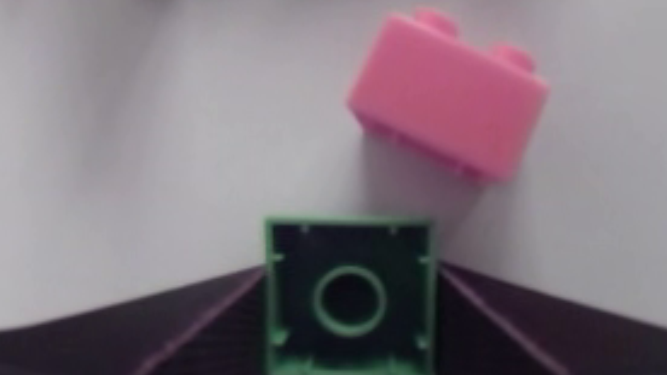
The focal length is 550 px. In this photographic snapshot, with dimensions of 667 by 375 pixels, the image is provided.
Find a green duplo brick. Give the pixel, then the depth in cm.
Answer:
(351, 298), 10.2 cm

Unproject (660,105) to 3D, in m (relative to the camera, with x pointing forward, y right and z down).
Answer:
(0.113, 0.078, -0.018)

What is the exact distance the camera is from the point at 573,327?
2.42 inches

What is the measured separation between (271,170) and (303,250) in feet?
0.101

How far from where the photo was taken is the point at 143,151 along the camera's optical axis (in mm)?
132

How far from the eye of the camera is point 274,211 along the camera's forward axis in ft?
0.414

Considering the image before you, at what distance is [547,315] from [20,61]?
15.0cm

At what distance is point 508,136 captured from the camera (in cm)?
8.9

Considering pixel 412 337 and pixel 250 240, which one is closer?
pixel 412 337

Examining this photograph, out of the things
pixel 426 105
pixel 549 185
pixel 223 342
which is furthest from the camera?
pixel 549 185

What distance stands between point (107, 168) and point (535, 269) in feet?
0.352

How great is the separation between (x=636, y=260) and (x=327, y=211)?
0.241 ft

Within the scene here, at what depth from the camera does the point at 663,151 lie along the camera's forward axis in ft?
0.371

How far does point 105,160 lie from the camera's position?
134mm

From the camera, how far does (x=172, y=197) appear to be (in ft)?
0.427

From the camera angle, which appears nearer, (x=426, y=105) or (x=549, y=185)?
(x=426, y=105)

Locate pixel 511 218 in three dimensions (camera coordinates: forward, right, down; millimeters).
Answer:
(118, 40, 8)

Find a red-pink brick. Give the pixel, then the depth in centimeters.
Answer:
(443, 95), 9.1 centimeters

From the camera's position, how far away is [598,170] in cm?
11.5
